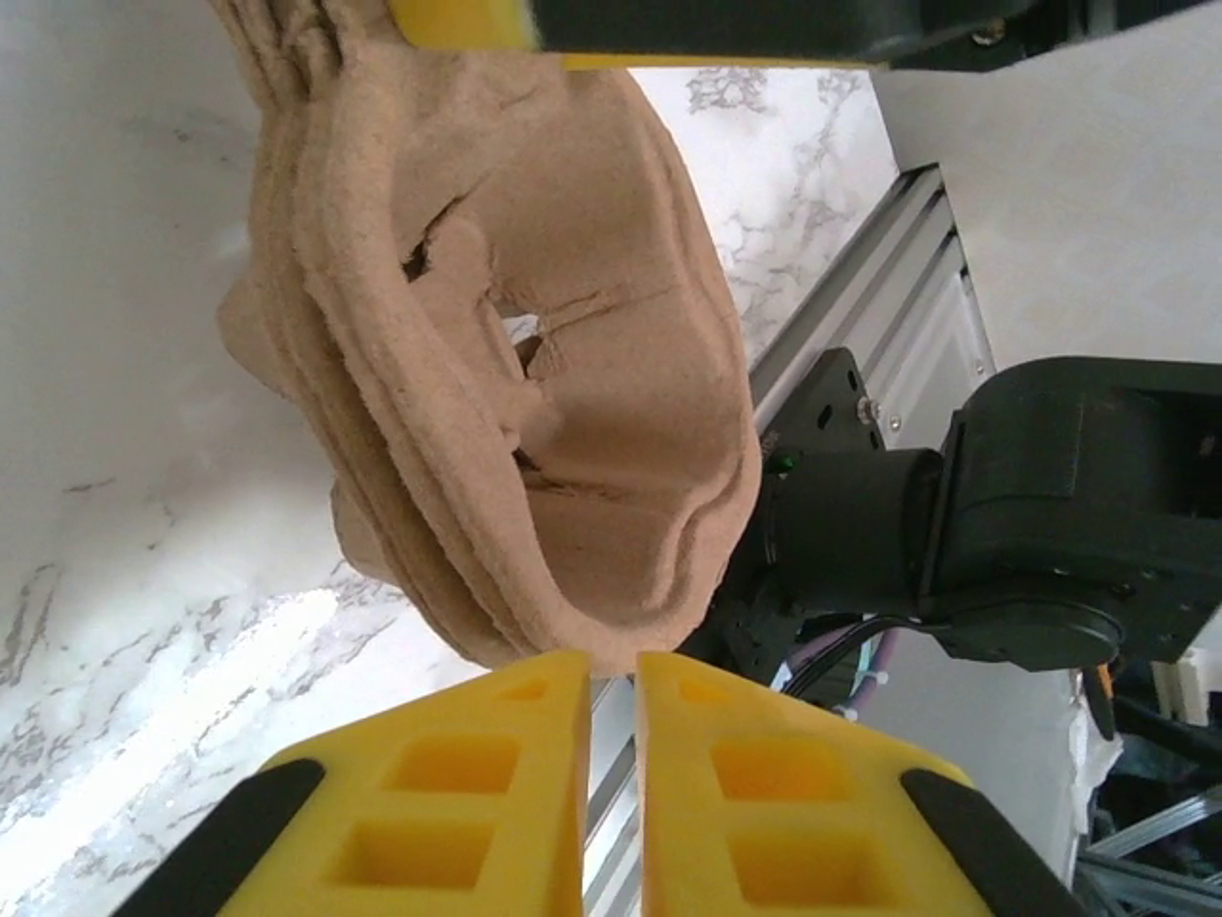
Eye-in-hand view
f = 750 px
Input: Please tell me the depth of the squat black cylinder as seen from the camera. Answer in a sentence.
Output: In this image, the depth of the squat black cylinder is roughly 0.262 m.
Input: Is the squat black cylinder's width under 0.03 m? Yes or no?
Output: No.
